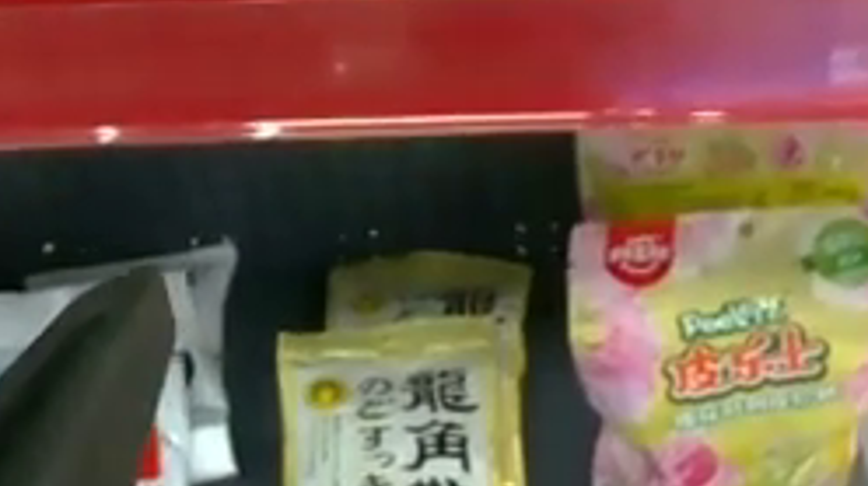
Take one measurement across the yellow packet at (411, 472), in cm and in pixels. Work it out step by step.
Real span ≈ 12.1 cm
Edge pixels: (285, 478), (495, 469)
Apparent span = sqrt((495 - 285)^2 + (478 - 469)^2) = 210 px
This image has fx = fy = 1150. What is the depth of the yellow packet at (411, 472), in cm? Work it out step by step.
Distance = focal length * real span / apparent span = 1150 * 12.1 / 210 = 66.3 cm
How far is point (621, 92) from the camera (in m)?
0.30
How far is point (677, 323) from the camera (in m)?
0.56
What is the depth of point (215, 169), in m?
0.73
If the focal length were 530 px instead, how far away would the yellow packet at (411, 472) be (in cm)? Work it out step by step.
Distance = focal length * real span / apparent span = 530 * 12.1 / 210 = 30.5 cm
